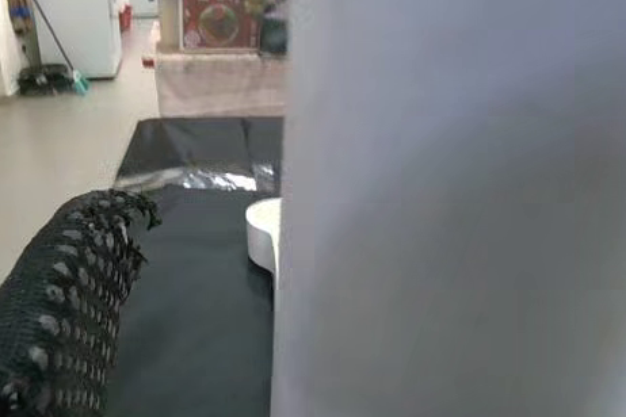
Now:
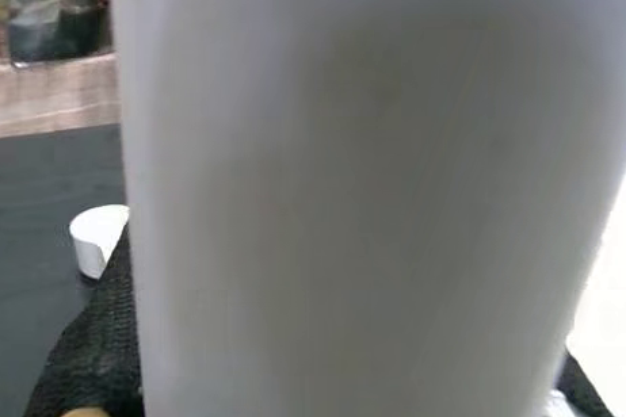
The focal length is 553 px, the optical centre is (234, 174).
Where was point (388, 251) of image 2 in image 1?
out of view
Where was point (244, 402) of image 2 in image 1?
out of view
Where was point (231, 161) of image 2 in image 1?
out of view
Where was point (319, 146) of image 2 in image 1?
out of view
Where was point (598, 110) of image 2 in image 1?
out of view
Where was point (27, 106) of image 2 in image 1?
[265, 94]
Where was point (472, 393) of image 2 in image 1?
out of view
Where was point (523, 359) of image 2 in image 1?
out of view
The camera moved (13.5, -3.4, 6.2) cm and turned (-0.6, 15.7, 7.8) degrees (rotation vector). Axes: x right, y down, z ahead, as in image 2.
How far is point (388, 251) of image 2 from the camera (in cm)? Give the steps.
Same point in image 1: out of view, so can't triangulate
Estimated depth ≈ 5.3 cm
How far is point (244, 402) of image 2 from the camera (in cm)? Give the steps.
Same point in image 1: out of view, so can't triangulate
Estimated depth ≈ 6.3 cm
